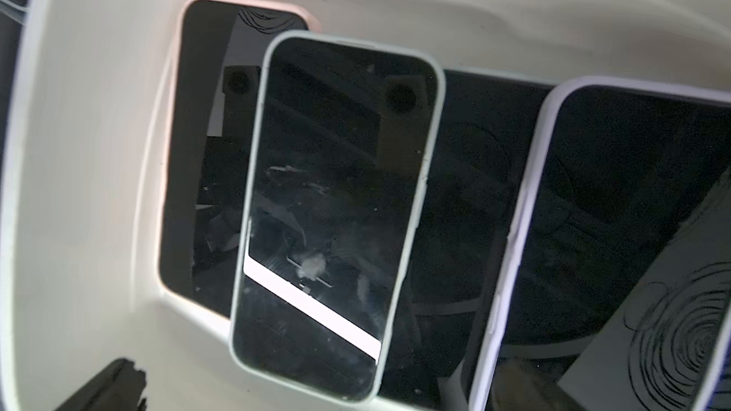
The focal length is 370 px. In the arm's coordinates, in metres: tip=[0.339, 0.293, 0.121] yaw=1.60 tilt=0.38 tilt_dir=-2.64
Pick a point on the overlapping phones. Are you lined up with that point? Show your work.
Overlapping phones: pixel (333, 209)
Where the gripper would land: (349, 271)
Error right in the picture: about -0.006 m
Error up in the picture: about 0.025 m
Picture right, in the arm's axes = (cos(yaw), sin(yaw)) = (cos(1.60), sin(1.60)) = (-0.029, 1.000)
Picture up, in the arm's axes = (-sin(yaw), cos(yaw)) = (-1.000, -0.029)
Move = error right * picture right + error up * picture up = -0.006 * (-0.029, 1.000) + 0.025 * (-1.000, -0.029) = (-0.025, -0.007) m
New position = tip + move = (0.339, 0.293) + (-0.025, -0.007) = (0.314, 0.286) m
Distance to move = sqrt((-0.025)^2 + (-0.007)^2) = 0.026 m
Lined up (within 0.02 m)? 0.026 >= 0.02, so no
